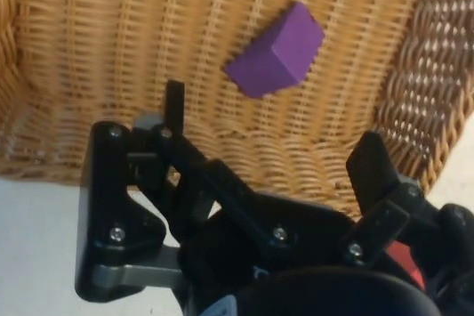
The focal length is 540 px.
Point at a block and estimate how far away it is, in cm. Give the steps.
Pixel: (277, 51)
Edges: (243, 92), (317, 23)
Size in pixels = √((317 − 243)² + (92 − 23)²) = 101 px
True size ≈ 5.9 cm
Distance from the camera = focal length × true size / size in pixels = 540 × 5.9 / 101 = 31.5 cm
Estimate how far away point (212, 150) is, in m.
0.343
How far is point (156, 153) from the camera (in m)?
0.180
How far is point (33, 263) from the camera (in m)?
0.402
